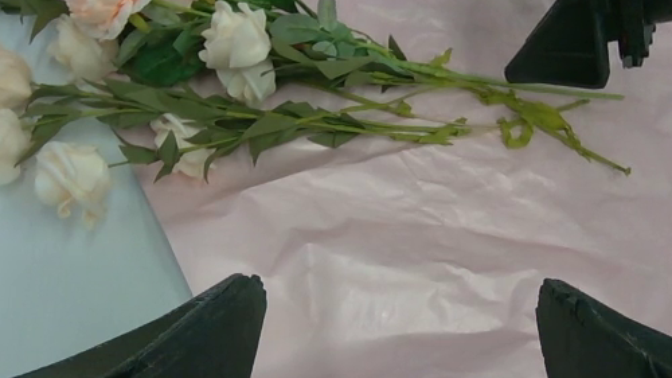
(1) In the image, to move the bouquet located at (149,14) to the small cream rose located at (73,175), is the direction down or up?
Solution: down
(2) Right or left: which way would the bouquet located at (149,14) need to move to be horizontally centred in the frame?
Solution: right
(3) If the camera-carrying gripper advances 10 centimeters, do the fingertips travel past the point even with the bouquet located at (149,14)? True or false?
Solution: False.
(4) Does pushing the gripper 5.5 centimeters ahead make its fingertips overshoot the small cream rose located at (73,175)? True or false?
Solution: False.
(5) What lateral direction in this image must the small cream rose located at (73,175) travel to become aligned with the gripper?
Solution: right
